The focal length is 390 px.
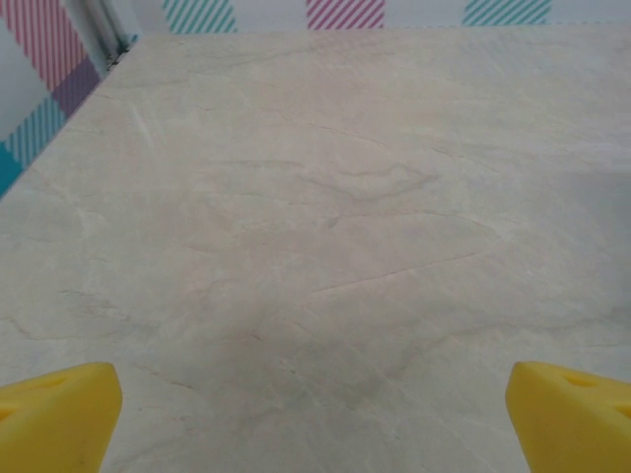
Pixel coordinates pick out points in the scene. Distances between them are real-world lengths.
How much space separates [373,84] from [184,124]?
0.568 ft

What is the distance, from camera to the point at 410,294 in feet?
0.705

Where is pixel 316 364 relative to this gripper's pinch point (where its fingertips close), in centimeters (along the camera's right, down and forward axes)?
(0.3, 2.8, 10.2)

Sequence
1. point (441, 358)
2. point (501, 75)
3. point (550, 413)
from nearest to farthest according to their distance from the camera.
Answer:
point (550, 413)
point (441, 358)
point (501, 75)

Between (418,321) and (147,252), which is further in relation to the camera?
(147,252)

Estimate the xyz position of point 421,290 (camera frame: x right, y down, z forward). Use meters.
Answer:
(0.062, 0.029, 0.216)

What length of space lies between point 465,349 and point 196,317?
0.472ft

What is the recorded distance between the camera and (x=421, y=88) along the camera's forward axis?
0.342 m

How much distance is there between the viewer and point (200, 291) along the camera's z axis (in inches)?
8.94

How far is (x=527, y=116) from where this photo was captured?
0.305m

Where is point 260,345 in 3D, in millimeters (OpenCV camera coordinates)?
(-26, 56, 203)

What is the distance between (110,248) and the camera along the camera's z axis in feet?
0.832

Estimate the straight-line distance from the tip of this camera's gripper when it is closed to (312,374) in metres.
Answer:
0.104

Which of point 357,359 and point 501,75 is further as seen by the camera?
point 501,75

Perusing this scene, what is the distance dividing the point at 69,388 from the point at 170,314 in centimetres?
14.7

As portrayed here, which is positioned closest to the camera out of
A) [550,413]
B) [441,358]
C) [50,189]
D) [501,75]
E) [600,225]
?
[550,413]

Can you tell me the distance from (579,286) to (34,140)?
0.495 metres

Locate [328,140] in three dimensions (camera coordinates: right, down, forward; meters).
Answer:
(0.015, -0.077, 0.307)

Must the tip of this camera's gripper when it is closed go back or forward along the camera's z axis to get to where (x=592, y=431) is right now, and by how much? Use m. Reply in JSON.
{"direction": "back", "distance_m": 0.026}

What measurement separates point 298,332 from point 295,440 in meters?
0.053

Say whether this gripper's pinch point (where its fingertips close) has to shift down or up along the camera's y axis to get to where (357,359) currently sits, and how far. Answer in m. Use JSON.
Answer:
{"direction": "down", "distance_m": 0.026}

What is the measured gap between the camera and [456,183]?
26.5 cm

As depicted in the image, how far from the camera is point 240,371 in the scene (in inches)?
7.69

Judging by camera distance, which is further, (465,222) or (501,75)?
(501,75)

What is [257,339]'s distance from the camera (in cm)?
20.5

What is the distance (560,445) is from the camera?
7.6 centimetres

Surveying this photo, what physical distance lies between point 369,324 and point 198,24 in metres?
0.437
